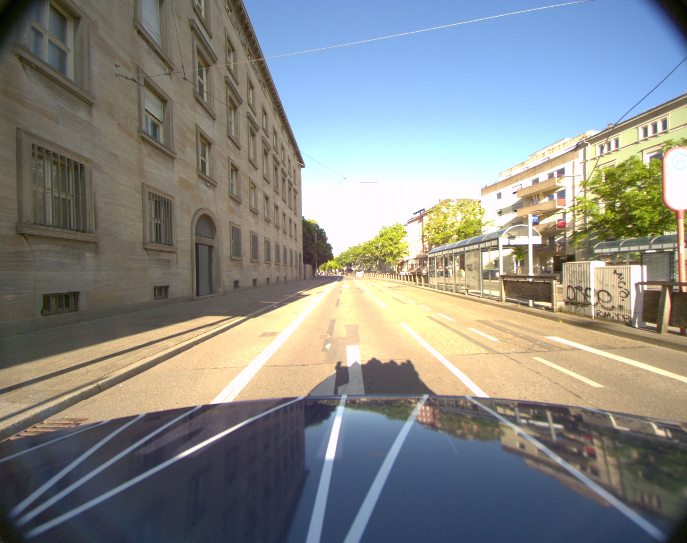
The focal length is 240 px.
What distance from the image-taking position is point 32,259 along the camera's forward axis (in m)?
5.74

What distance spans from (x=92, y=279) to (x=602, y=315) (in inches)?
540

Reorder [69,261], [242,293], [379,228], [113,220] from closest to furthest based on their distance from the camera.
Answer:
[69,261] → [113,220] → [242,293] → [379,228]

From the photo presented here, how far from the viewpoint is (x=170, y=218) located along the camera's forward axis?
1022 cm

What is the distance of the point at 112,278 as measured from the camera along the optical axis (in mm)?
7689

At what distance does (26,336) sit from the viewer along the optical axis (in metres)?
5.58

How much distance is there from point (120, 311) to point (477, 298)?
14.0 metres

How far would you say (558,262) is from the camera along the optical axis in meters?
34.4

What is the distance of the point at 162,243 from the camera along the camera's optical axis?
10149 millimetres

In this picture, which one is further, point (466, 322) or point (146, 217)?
point (146, 217)

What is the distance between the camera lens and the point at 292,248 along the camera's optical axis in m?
33.1

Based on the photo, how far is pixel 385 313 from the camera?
9.17 m

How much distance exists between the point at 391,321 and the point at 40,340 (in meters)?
8.80

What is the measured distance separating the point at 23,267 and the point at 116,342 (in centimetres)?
280

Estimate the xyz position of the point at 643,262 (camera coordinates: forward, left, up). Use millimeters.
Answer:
(14271, -17674, 721)

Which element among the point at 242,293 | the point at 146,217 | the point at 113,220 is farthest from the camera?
the point at 242,293

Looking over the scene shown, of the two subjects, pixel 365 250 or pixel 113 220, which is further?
pixel 365 250

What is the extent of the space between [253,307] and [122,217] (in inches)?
220

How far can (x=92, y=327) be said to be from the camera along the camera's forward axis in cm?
679

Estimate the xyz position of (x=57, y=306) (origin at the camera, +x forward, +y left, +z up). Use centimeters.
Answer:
(643, 766, -87)

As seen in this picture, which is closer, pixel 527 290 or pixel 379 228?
pixel 527 290

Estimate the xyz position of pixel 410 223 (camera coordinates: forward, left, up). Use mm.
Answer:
(68598, -18809, 14290)

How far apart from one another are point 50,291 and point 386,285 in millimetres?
20493
